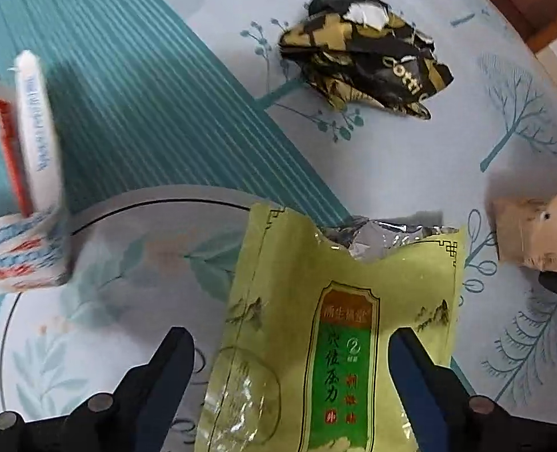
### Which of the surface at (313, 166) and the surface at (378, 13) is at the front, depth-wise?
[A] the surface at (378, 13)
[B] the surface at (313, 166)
[A]

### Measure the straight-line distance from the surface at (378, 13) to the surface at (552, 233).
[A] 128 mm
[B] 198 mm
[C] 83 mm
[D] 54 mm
[A]

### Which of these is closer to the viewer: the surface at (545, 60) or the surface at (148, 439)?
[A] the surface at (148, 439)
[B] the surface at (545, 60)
[A]

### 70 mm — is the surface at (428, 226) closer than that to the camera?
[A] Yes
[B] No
[B]

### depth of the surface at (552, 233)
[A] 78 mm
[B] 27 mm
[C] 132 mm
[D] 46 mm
[C]

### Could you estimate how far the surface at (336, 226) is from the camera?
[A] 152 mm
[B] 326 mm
[A]

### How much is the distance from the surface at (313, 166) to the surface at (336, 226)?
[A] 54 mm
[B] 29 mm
[B]

